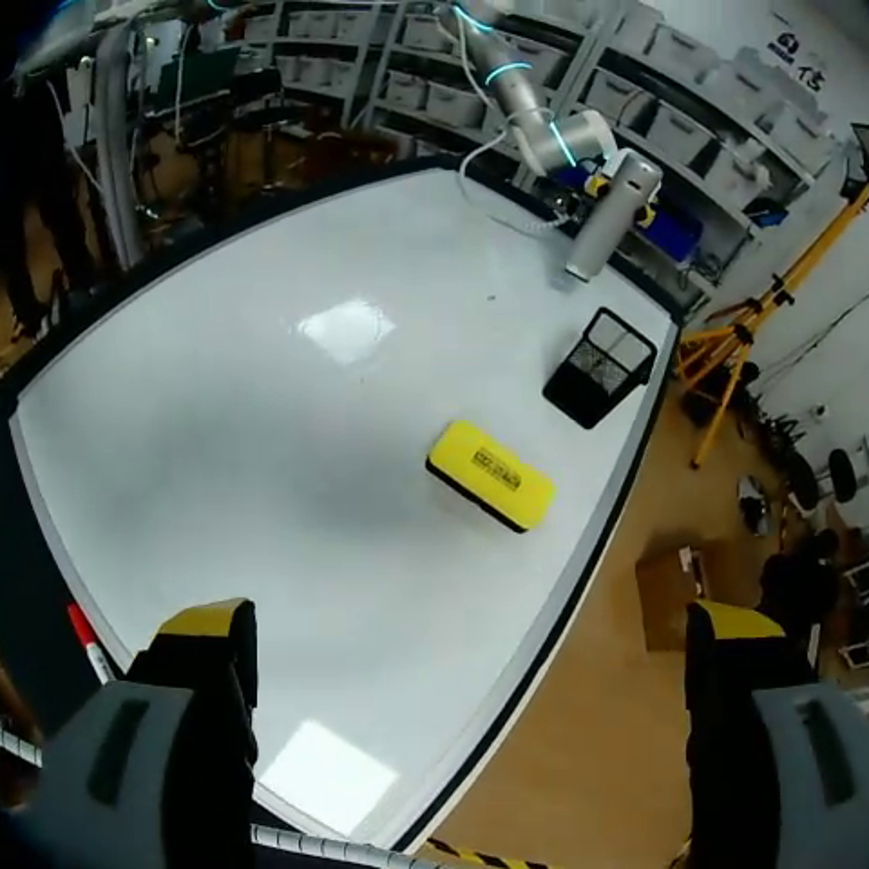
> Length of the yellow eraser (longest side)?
10.7 cm.
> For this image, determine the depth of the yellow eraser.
Its depth is about 31.8 cm.
